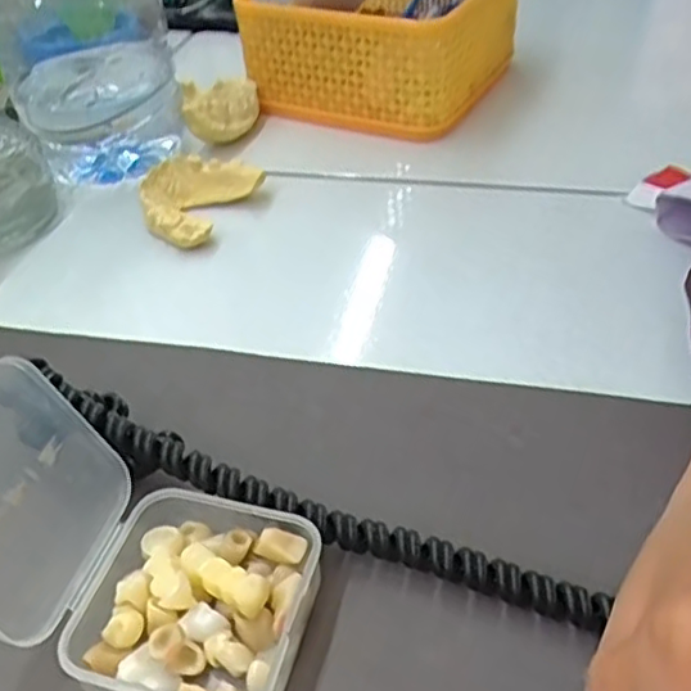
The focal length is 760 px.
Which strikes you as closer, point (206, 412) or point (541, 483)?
point (541, 483)

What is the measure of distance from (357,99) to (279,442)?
0.226 meters

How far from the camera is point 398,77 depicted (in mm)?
386

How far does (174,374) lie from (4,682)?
11.6 centimetres

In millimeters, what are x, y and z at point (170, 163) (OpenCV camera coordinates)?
(-85, -88, 363)

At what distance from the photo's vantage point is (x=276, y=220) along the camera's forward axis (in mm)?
369

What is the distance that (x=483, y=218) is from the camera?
1.138 feet

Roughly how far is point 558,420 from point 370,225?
14.4cm

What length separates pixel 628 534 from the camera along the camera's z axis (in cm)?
21.7

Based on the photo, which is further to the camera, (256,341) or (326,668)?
(256,341)

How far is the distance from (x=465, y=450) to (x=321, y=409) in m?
0.051

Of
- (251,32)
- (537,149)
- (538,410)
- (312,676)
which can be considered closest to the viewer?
(312,676)

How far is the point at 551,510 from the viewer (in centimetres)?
22.4

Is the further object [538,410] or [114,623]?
[538,410]

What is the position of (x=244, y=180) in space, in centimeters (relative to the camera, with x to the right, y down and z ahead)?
(-4.9, -7.9, 36.1)

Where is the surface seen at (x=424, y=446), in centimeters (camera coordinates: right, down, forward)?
(2.5, 3.2, 24.4)

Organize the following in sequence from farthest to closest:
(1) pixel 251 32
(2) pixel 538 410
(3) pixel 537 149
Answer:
1. (3) pixel 537 149
2. (1) pixel 251 32
3. (2) pixel 538 410

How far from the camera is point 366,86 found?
1.306 feet

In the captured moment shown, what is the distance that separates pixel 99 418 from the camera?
224 mm

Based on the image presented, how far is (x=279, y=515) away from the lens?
211 millimetres

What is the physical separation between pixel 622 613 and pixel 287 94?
0.345 meters

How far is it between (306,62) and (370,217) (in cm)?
11.1

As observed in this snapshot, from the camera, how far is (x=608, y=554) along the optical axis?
8.31 inches
